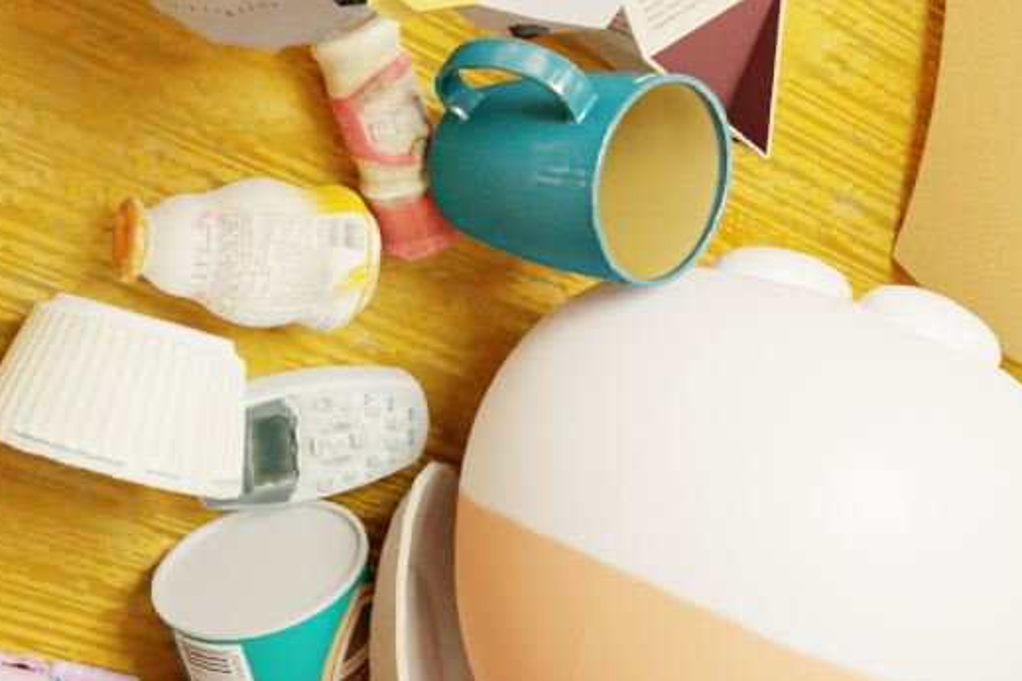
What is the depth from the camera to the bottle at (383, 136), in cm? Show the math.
Edges: (351, 25), (431, 256)
True span parallel to the image plane ≈ 10.4 cm
Span in the image = sqrt((431 - 351)^2 + (256 - 25)^2) = 244 px
Focal length ≈ 1810 px
Depth = focal length * true span / span in the image = 1810 * 10.4 / 244 = 77.1 cm
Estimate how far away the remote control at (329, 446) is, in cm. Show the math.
Edges: (204, 502), (420, 387)
True span parallel to the image plane ≈ 11.2 cm
Span in the image = sqrt((420 - 204)^2 + (502 - 387)^2) = 245 px
Depth = focal length * true span / span in the image = 1810 * 11.2 / 245 = 82.7 cm
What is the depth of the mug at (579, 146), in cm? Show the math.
Edges: (432, 134), (726, 197)
True span parallel to the image plane ≈ 12.1 cm
Span in the image = sqrt((726 - 432)^2 + (197 - 134)^2) = 301 px
Depth = focal length * true span / span in the image = 1810 * 12.1 / 301 = 72.8 cm
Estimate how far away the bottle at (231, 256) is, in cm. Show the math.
Edges: (113, 242), (381, 262)
True span parallel to the image plane ≈ 11.3 cm
Span in the image = sqrt((381 - 113)^2 + (262 - 242)^2) = 269 px
Depth = focal length * true span / span in the image = 1810 * 11.3 / 269 = 76.0 cm
